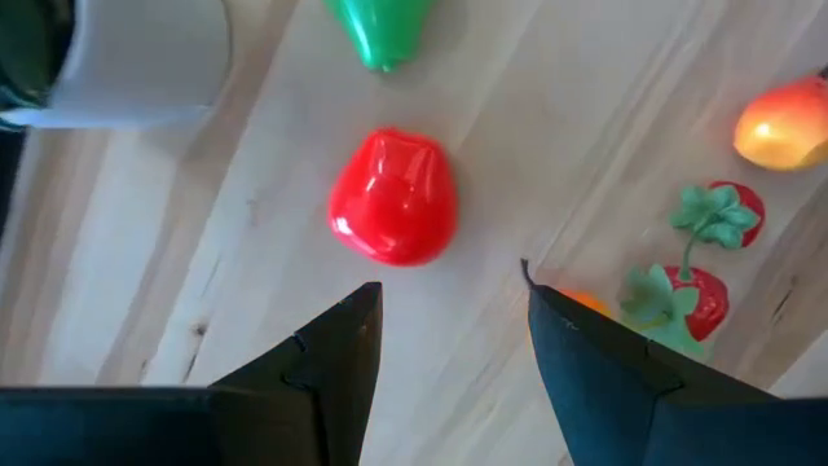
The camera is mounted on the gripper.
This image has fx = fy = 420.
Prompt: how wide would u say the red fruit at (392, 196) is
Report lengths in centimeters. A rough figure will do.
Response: about 5 cm

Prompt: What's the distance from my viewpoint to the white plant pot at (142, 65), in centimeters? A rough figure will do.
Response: about 13 cm

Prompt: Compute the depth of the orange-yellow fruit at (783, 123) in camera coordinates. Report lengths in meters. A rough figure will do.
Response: about 0.14 m

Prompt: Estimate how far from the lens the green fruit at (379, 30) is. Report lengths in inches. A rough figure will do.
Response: about 6 in

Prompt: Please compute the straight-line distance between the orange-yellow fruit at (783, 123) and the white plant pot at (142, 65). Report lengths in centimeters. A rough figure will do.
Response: about 22 cm

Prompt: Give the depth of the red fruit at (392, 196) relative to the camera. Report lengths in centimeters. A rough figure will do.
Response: about 16 cm

